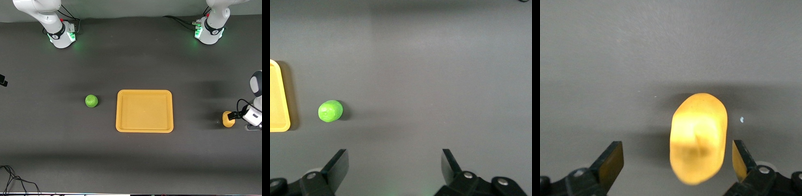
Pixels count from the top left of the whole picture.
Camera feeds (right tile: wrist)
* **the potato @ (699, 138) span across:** 5.4 centimeters
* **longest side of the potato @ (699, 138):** 9.0 centimeters
